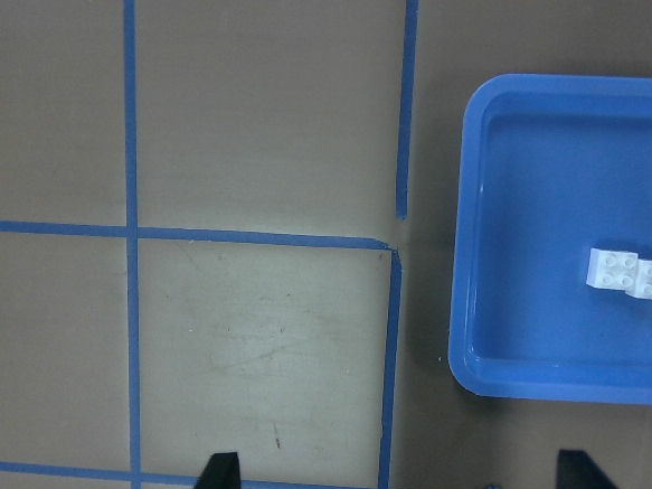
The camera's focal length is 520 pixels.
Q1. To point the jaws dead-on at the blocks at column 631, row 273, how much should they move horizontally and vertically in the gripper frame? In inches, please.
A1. right 8.5 in; up 1.0 in

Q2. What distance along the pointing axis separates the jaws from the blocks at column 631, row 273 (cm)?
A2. about 28.0 cm

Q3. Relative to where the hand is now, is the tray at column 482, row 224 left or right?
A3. right

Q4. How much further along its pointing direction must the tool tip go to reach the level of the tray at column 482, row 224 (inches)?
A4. about 11.9 in

